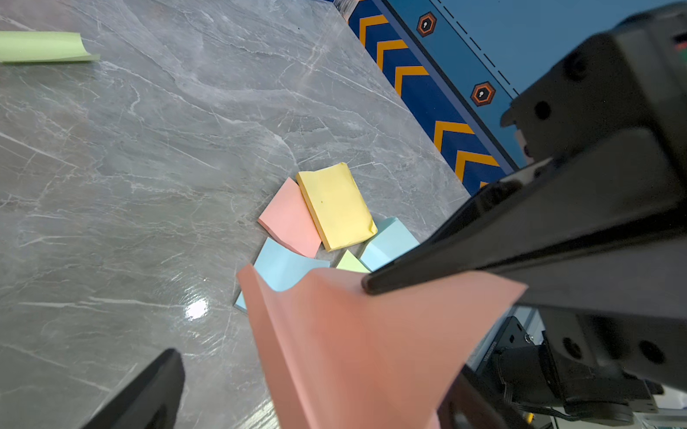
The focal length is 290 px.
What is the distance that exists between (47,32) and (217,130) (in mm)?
188

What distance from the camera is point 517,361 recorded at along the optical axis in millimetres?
411

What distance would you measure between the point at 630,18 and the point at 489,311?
0.286 feet

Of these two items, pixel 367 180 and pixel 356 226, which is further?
pixel 367 180

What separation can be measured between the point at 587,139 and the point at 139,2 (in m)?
0.51

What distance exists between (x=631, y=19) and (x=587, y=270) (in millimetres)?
67

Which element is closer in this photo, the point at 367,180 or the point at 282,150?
the point at 282,150

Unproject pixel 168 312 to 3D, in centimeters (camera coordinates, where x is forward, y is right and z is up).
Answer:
(23.6, -15.0, -7.8)

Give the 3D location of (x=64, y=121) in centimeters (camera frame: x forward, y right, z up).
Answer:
(24.6, -26.9, 8.4)

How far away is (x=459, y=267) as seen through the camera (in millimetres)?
91

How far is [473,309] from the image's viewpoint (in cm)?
8.6

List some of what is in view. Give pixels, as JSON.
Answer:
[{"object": "curled pink page", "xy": [353, 349]}]

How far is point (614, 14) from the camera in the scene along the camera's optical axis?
0.51 m

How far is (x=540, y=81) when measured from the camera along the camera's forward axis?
109mm

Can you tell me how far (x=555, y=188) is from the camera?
85 mm

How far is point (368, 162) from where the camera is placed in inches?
19.30

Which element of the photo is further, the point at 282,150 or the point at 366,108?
the point at 366,108

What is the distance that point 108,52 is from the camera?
0.30 metres
